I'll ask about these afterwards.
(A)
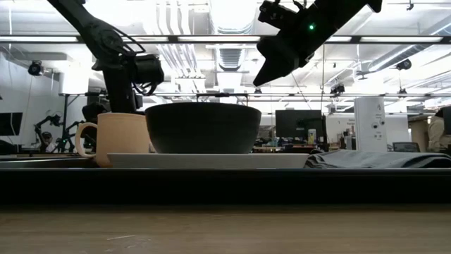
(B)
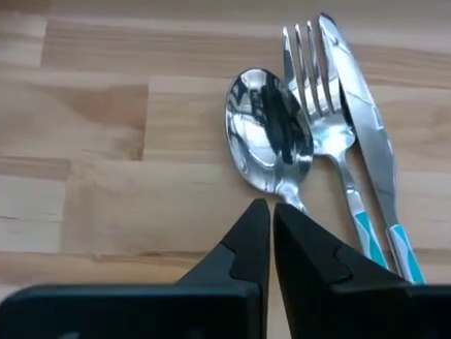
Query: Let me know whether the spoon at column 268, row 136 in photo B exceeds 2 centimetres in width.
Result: yes
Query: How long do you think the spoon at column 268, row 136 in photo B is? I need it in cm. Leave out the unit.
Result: 5.6
